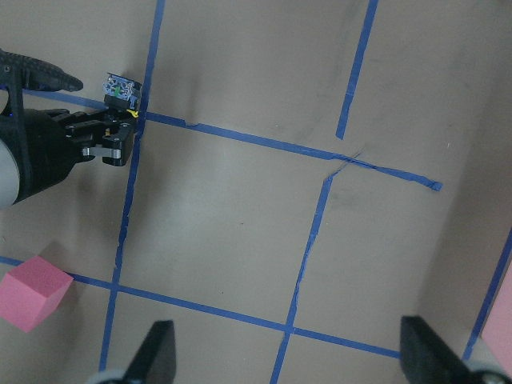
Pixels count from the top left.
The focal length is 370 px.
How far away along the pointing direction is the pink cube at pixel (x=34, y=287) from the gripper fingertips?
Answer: approx. 0.290 m
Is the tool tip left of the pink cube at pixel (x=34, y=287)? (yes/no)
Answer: no
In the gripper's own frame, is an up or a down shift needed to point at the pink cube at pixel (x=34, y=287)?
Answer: down
